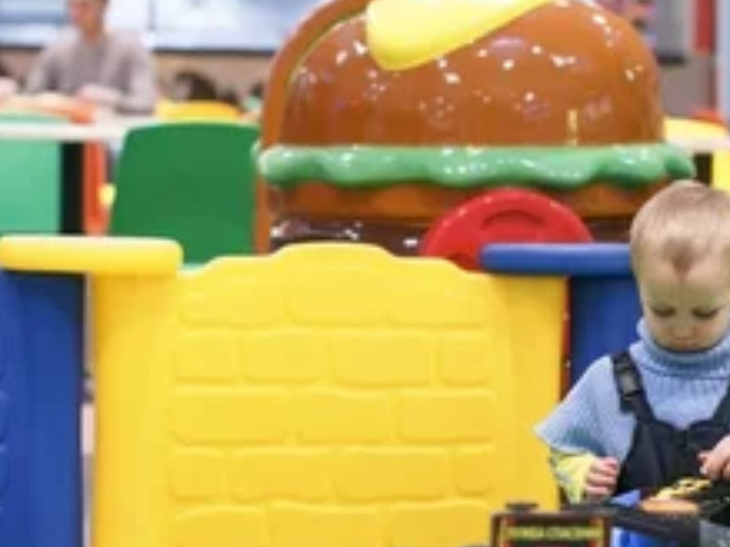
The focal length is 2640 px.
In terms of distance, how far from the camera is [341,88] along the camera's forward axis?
594 centimetres

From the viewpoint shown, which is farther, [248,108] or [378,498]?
[248,108]

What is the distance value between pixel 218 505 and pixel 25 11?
8.26 metres

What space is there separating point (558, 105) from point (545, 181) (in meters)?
0.18

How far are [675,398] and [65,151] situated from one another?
6.26 m

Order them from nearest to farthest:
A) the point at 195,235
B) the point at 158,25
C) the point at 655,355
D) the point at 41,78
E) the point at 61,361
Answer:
1. the point at 655,355
2. the point at 61,361
3. the point at 195,235
4. the point at 41,78
5. the point at 158,25

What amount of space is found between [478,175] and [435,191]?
0.10 meters

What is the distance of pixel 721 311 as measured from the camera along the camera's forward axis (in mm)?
4016

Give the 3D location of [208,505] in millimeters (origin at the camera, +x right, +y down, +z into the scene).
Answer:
(-317, 469, 5353)

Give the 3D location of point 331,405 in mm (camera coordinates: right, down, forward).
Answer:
(-68, 267, 5361)

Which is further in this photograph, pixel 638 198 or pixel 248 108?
pixel 248 108

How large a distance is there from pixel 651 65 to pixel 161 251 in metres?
1.43

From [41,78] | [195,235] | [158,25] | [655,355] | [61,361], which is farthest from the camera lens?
[158,25]

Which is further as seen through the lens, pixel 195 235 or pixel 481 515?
pixel 195 235

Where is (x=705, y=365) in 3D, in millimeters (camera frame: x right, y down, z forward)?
(530, 142, 4099)

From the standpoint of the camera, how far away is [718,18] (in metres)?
13.0

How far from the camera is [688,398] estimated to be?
13.4ft

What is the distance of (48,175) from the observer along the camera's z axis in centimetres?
1071

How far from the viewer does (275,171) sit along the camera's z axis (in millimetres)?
6017

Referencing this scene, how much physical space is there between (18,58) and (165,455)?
7.84 m

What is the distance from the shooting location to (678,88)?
1307cm

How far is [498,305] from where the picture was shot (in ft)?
17.8

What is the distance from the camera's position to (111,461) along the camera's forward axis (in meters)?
5.31
